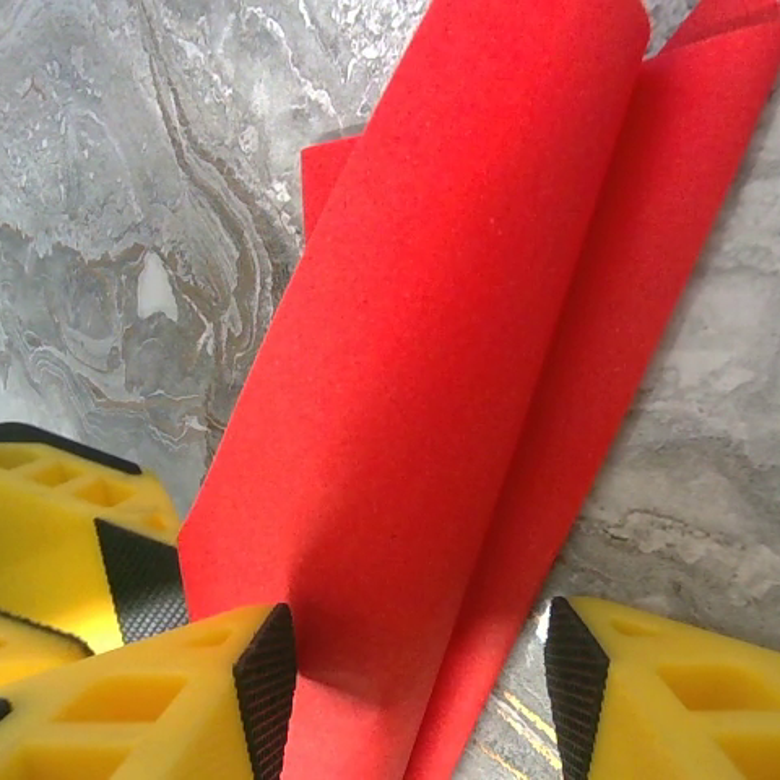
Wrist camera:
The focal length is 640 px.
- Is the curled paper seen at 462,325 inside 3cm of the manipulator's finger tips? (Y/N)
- N.
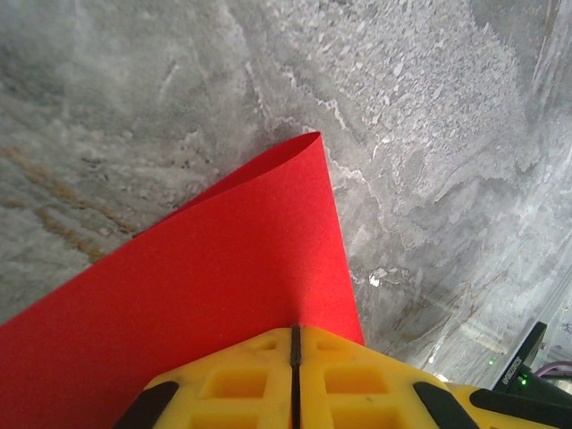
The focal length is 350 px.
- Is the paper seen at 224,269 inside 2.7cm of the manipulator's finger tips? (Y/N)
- N.
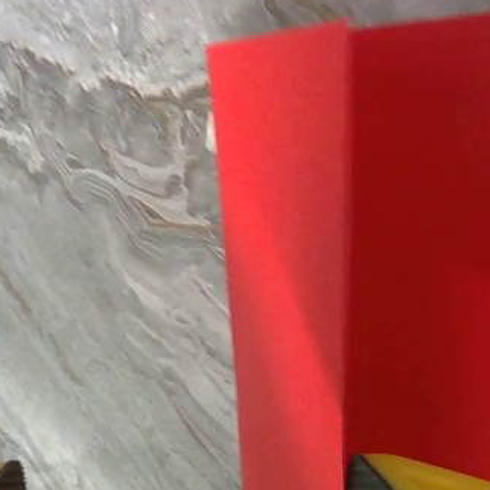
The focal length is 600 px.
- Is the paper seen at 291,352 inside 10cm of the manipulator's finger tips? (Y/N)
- Y.
